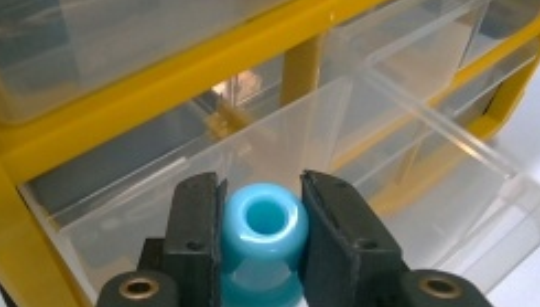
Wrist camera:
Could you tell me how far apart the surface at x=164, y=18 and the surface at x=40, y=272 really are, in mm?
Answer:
85 mm
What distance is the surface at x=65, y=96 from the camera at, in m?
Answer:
0.12 m
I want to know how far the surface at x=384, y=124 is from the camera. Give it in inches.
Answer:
7 in
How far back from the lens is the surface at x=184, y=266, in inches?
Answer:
3 in
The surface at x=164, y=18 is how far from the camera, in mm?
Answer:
131 mm
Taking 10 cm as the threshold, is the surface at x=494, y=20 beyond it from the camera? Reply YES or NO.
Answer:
YES
